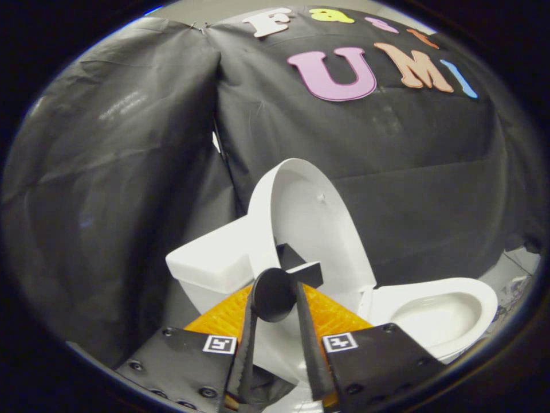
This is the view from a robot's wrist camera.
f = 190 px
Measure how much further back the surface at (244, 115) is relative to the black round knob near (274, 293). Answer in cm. Approximately 48 cm.
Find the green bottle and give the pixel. Not in this picture.
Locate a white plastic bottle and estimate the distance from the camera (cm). Not in the image.
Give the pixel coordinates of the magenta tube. Magenta tube not visible.
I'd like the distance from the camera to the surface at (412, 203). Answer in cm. Approximately 55 cm.
